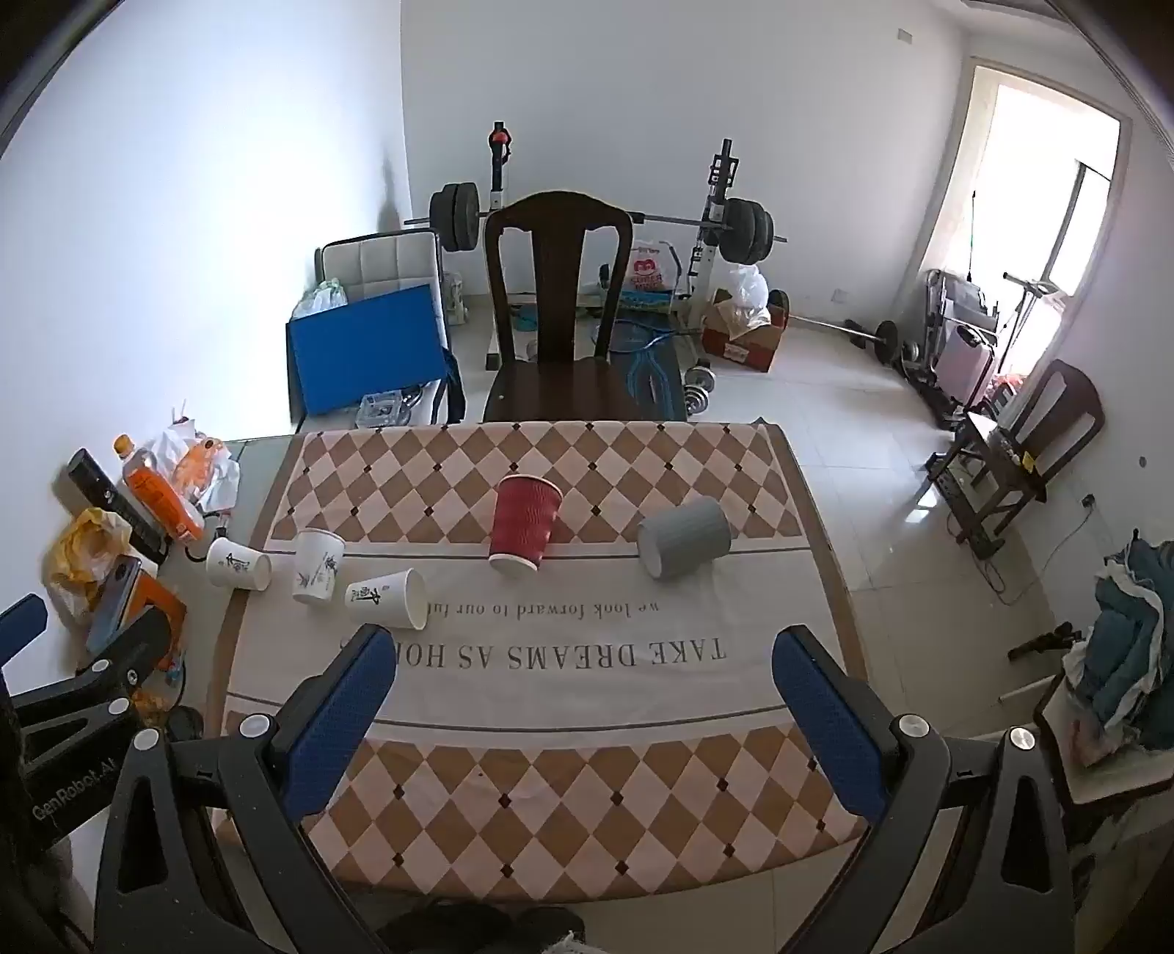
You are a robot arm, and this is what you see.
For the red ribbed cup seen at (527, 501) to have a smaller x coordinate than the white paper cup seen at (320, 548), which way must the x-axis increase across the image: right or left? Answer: left
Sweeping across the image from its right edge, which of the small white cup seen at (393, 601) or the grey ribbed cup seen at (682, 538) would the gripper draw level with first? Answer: the grey ribbed cup
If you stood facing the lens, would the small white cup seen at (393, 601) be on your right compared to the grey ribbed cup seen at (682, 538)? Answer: yes
